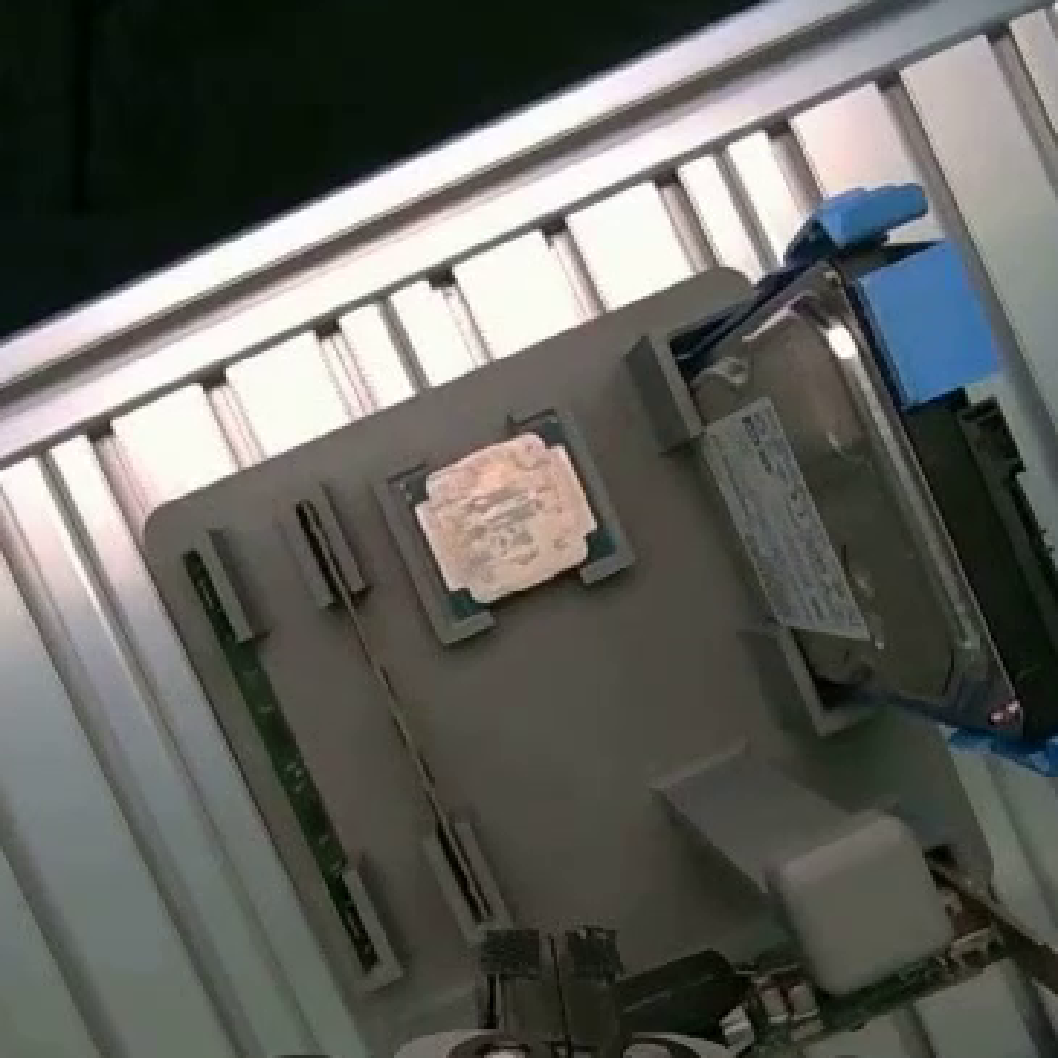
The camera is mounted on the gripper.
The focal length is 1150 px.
1. camera to the hard drive at (882, 523) distance pls
Approx. 23.1 cm.
2. Can I get the width of the silver processor chip at (502, 517)?
Approx. 5.0 cm.
3. What's the range from the camera to the silver processor chip at (502, 517)?
Approx. 34.5 cm.
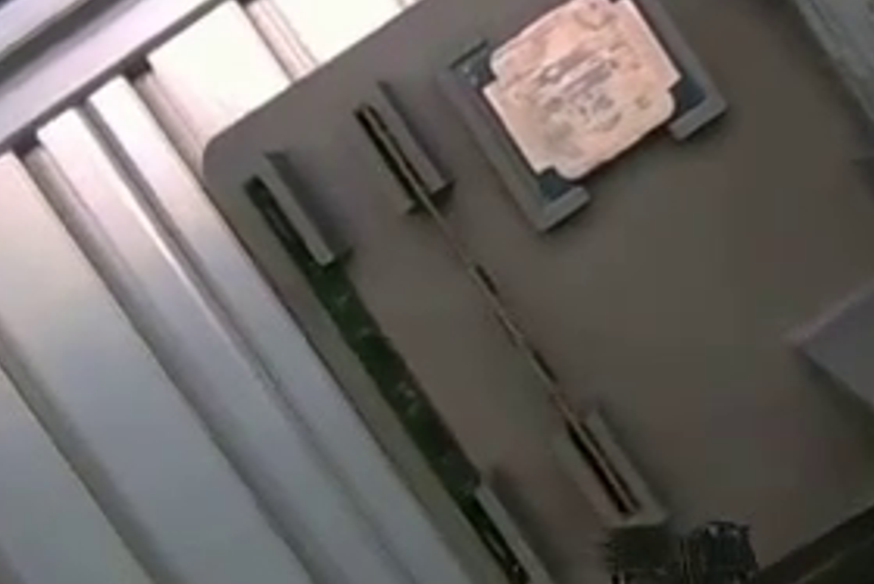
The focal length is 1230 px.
4. camera to the silver processor chip at (582, 89) distance pls
Approx. 34.5 cm.
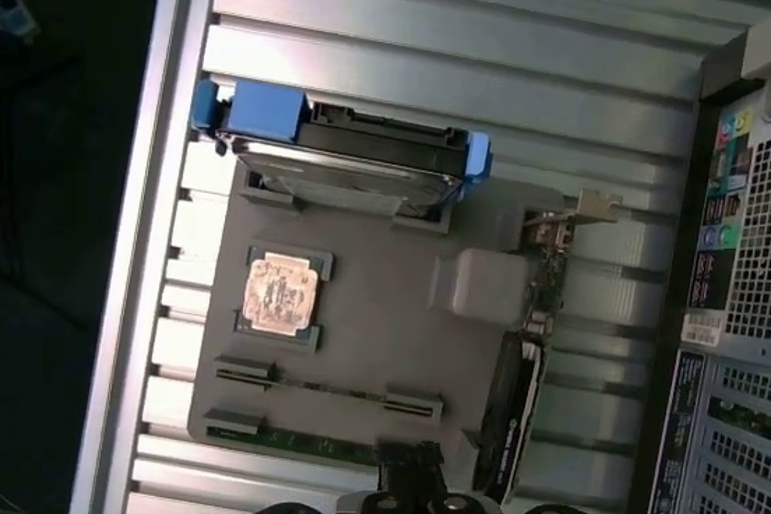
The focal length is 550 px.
5. camera to the silver processor chip at (282, 284) distance pls
Approx. 34.6 cm.
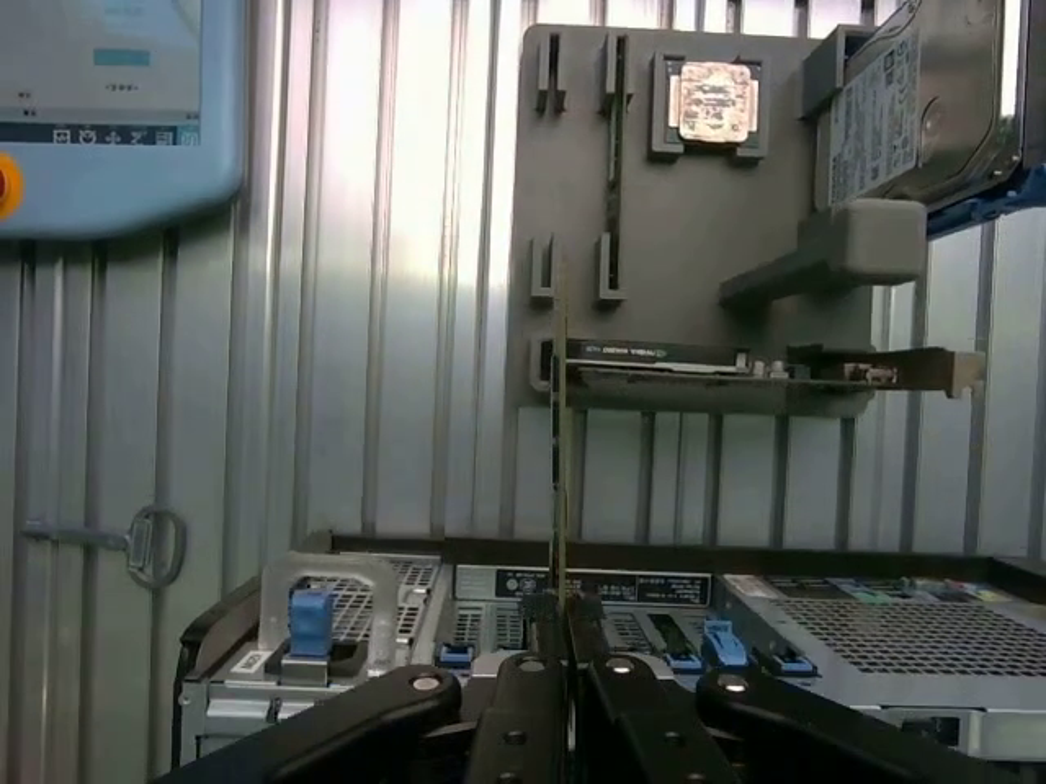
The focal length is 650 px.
6. camera to the grey parts holder at (648, 224) distance pls
Approx. 36.3 cm.
